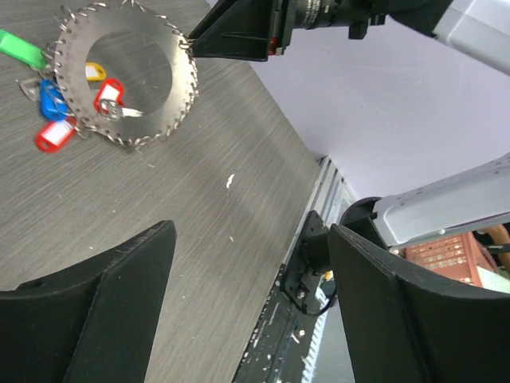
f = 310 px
TCP to the red tag at <56, 135> along tool axis: 15.0 cm.
sideways offset of the blue tag at <53, 107> from fingertips: 19.3 cm left.
the yellow tag at <94, 72> horizontal side vs hand: Left.
